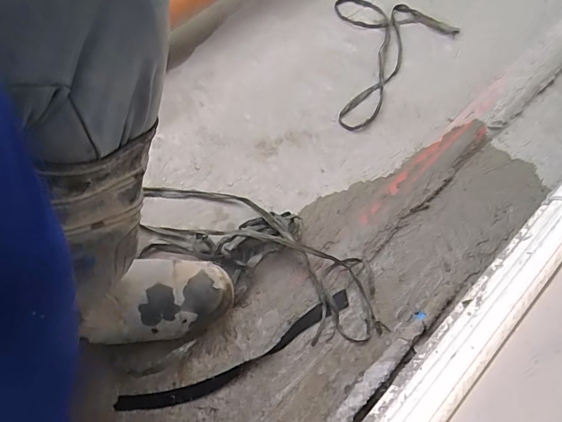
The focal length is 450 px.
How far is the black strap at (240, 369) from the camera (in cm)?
62.5
